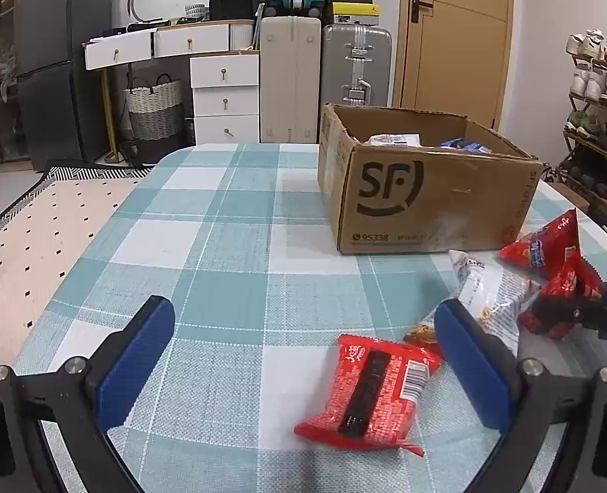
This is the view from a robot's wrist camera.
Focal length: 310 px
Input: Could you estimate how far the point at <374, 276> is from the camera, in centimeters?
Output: 30.2 cm
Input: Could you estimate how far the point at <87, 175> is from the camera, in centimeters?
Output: 177.3 cm
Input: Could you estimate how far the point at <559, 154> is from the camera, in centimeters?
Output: 193.6 cm
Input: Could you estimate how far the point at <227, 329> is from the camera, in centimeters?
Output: 24.3 cm
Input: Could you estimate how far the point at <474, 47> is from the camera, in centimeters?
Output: 222.1 cm
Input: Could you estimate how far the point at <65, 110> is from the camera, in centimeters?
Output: 140.3 cm
